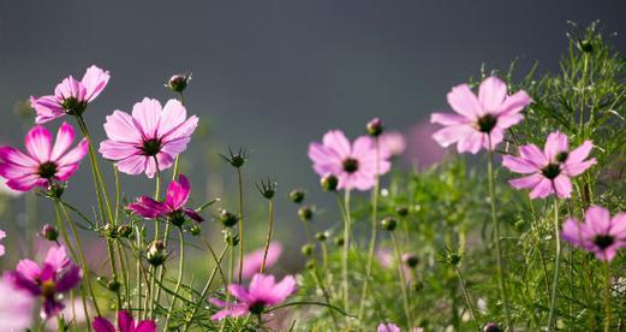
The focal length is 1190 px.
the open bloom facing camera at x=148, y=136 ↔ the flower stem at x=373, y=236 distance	21.4 centimeters.
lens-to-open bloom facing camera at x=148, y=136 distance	91.9 centimeters.
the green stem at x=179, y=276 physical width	0.3 centimeters.
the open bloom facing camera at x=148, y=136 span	7.8 centimeters.
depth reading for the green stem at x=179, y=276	88.6 centimeters.
